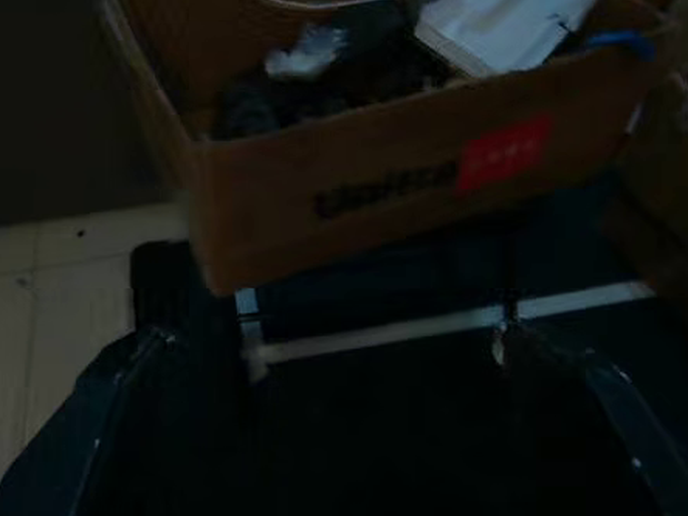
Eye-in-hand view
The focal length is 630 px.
What is the distance between the camera and the spot at (394,197)?
52.8 cm
Tell me the distance from the camera to the spot at (330,3).
70.6 cm
I need the actual distance from the spot at (182,62) to the spot at (394,197), not the on-screen one.
31.1 cm
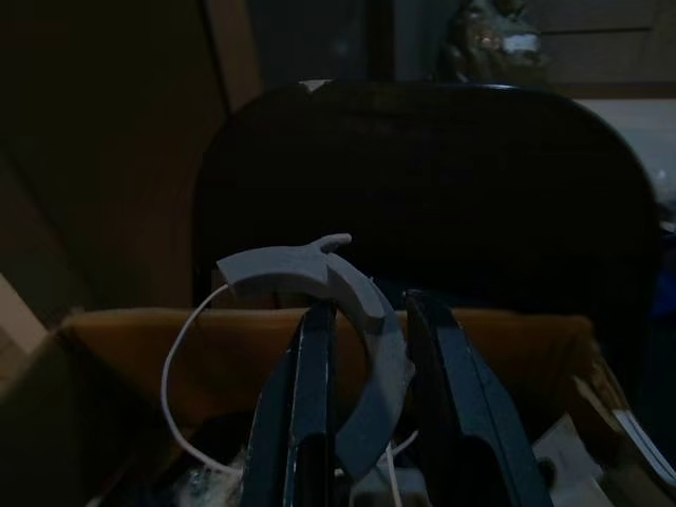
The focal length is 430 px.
What is the distance between the camera and the spot at (565,356)?
33.5 cm
Tell me the distance from the camera to the spot at (285,440).
6.7 cm
I need the actual distance from the spot at (285,440) to the spot at (349,432), not the on-screen one.
2.6 cm
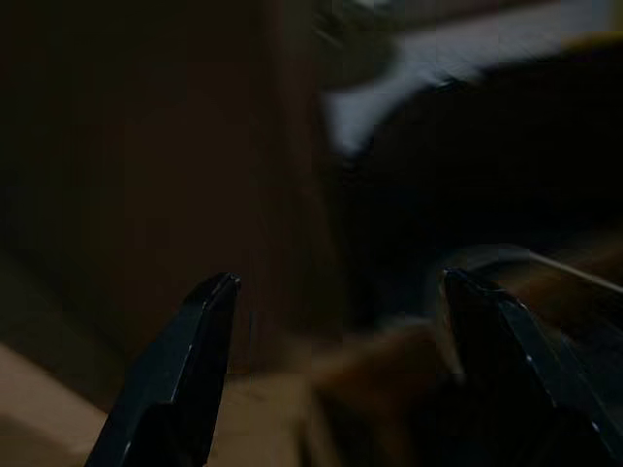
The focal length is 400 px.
What is the distance between the camera and the spot at (194,329)?
7.9 cm
Tell me the distance from the camera to the spot at (187,358).
7.1 cm
I need the actual distance from the spot at (187,358) to the spot at (163,370), not the on-screen one.
0.4 cm
